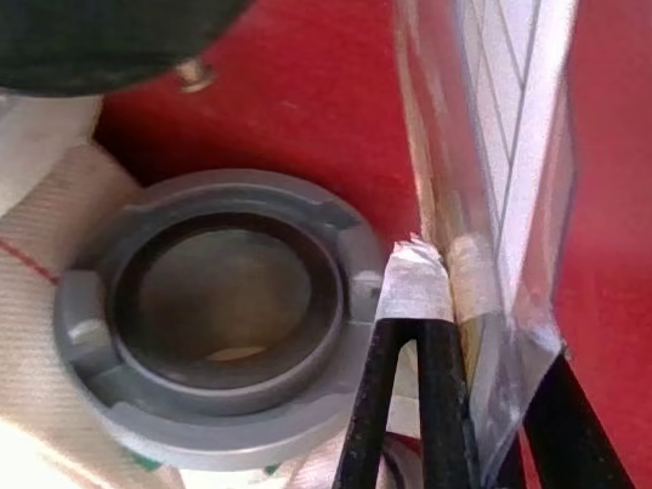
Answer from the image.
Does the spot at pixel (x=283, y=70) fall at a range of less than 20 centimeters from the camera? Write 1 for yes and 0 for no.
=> 0
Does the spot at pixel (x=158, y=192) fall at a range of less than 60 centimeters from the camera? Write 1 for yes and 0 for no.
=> 1
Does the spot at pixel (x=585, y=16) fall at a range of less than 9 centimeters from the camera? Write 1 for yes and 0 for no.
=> 0
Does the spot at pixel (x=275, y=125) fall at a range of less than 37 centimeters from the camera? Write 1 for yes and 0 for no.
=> 1
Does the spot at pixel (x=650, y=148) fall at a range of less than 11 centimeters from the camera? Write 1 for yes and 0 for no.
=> 0
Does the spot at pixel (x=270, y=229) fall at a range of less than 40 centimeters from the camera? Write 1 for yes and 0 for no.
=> 1
